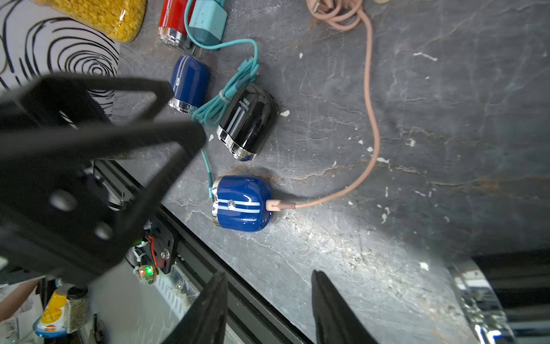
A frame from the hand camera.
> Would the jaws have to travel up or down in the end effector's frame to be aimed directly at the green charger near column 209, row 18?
Up
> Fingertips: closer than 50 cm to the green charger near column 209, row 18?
Yes
